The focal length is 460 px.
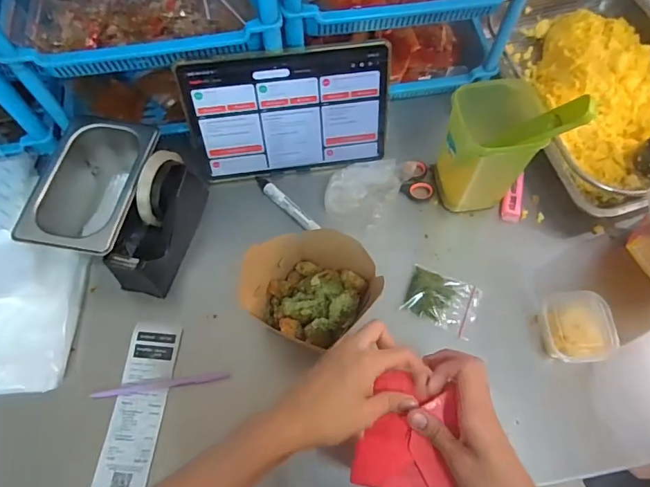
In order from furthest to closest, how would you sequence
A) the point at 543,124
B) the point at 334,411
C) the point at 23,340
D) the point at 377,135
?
the point at 377,135
the point at 23,340
the point at 543,124
the point at 334,411

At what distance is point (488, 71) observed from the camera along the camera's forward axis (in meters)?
0.656

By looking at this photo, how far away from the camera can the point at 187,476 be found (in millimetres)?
321

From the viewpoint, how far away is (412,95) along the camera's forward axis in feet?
2.256

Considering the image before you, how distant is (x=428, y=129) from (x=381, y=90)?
0.167 m

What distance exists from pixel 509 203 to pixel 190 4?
0.477 m

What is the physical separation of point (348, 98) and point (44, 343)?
46.1 centimetres

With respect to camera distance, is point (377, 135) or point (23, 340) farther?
point (377, 135)

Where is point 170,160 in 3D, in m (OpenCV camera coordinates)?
(-0.187, -0.101, 0.561)

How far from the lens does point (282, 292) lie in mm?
546

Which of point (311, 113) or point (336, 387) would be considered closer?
point (336, 387)

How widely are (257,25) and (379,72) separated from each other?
0.510 feet

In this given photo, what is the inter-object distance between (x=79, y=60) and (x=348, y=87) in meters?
0.308

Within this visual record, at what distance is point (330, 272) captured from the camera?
54.7 centimetres

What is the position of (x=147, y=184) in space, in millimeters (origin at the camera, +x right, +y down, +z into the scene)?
(-202, -68, 529)

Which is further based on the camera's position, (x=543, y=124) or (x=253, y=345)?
(x=253, y=345)

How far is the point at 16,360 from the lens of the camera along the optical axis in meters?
0.526

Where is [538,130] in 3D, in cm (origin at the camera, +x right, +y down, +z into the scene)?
(23.0, -12.1, 48.7)

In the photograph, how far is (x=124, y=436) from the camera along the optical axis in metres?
0.507

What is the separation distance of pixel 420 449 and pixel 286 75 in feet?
1.414

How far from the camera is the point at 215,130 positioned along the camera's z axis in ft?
1.939

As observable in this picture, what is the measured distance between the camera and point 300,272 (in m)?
0.559

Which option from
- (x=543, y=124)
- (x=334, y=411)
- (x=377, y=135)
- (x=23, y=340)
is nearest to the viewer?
(x=334, y=411)
